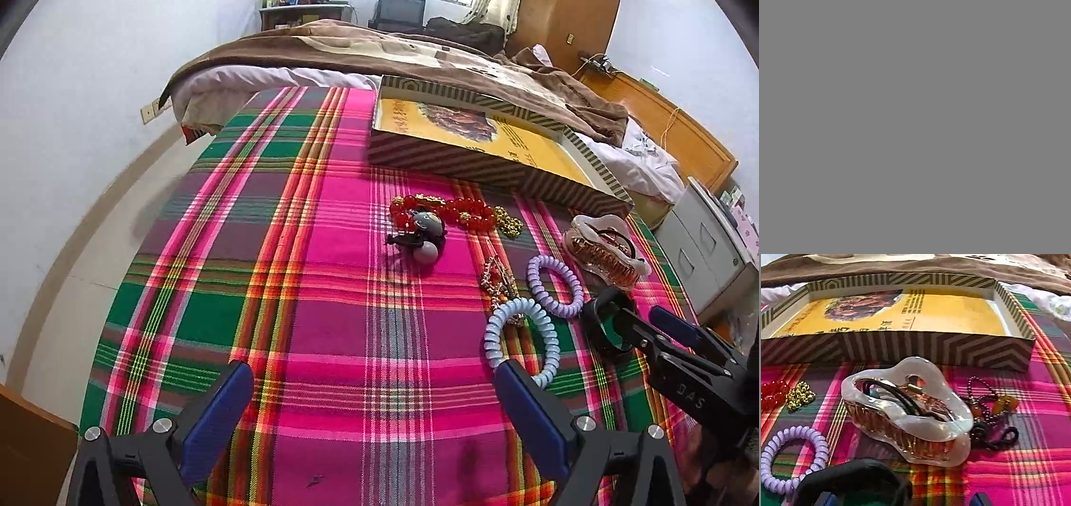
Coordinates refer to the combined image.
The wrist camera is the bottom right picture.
The distance between the lens and the yellow floor seen at column 887, row 323 is 30.2 cm.
In camera coordinates, the brown blanket seen at column 944, row 257 has a depth of 93.2 cm.
From the camera's viewpoint, the farther of the point at column 768, row 398 and the point at column 914, row 439 is the point at column 768, row 398.
The point at column 777, row 430 is at a depth of 17.0 cm.
The camera sees the point at column 831, row 416 at a depth of 18.1 cm.
The picture puts the point at column 854, row 378 at a depth of 16.7 cm.
Looking through the camera, the point at column 979, row 352 is about 21.8 cm away.
Judging by eye, the point at column 835, row 389 is 20.8 cm from the camera.
